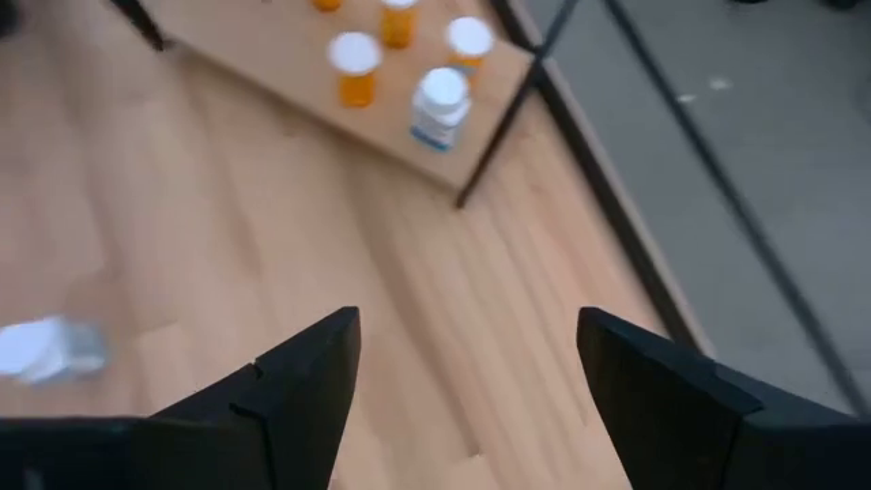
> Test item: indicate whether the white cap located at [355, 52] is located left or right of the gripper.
left
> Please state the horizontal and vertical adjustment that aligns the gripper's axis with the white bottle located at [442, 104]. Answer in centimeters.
0.1 to the left, then 3.6 up
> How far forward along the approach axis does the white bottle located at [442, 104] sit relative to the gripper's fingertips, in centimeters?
32.0
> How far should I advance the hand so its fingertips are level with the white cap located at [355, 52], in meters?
0.360
